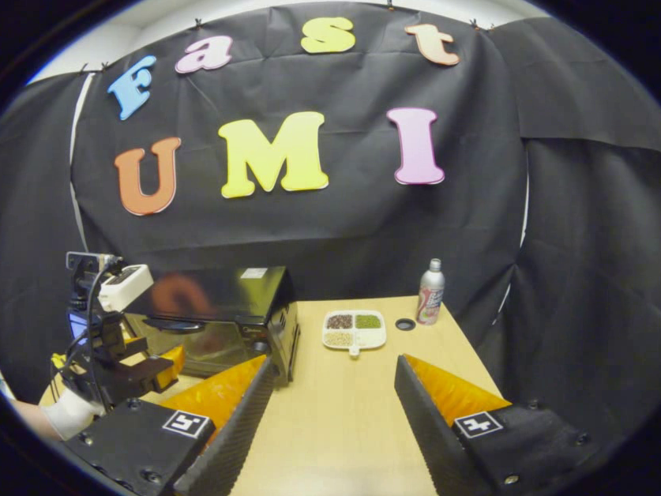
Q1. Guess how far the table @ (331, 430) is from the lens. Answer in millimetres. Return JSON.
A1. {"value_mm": 317}

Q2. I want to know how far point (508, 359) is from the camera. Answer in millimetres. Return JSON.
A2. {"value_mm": 750}

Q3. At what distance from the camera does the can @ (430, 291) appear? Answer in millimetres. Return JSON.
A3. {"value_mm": 567}

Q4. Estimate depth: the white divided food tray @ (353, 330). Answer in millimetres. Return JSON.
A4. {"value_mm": 583}

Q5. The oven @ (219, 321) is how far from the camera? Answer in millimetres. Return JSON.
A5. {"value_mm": 359}

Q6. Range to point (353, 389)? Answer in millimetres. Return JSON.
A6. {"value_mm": 413}

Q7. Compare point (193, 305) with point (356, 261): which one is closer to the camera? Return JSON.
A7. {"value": "point (193, 305)"}

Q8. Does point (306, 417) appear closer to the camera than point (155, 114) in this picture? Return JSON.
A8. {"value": true}

